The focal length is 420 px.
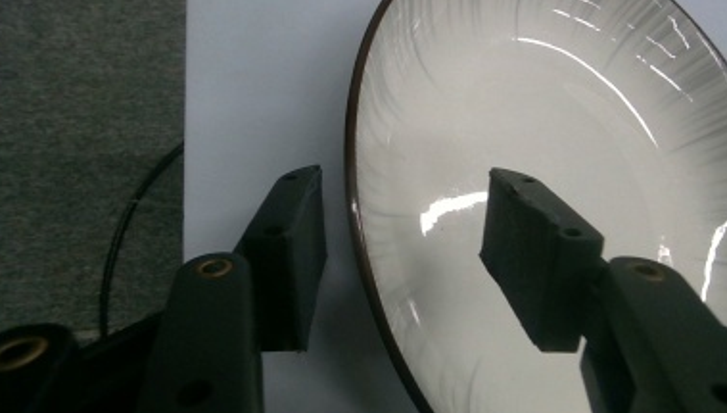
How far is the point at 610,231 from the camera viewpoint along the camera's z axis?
0.150 m

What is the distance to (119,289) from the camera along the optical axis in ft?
2.201

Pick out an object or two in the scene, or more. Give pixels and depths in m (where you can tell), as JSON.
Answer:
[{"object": "black cable", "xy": [117, 241]}, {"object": "plate", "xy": [564, 125], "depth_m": 0.152}]

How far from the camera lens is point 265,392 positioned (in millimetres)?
100

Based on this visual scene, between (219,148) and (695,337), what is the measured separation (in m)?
0.108

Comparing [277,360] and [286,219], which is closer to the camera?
[286,219]

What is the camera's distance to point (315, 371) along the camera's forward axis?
106 mm

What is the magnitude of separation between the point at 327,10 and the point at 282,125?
0.045 metres

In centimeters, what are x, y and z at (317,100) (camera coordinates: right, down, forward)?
(-1.4, -3.2, 12.8)

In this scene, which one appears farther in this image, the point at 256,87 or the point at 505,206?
the point at 256,87

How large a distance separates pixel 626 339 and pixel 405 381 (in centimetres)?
4.0

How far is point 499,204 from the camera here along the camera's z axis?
9.2cm

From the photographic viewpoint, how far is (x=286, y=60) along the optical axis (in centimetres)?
12.8

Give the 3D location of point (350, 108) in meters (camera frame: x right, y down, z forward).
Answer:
(-0.003, -0.021, 0.090)

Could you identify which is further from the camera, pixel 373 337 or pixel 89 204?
pixel 89 204

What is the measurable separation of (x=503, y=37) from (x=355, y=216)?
3.96 inches

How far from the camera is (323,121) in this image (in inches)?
5.02

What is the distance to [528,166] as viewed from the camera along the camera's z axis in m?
0.141
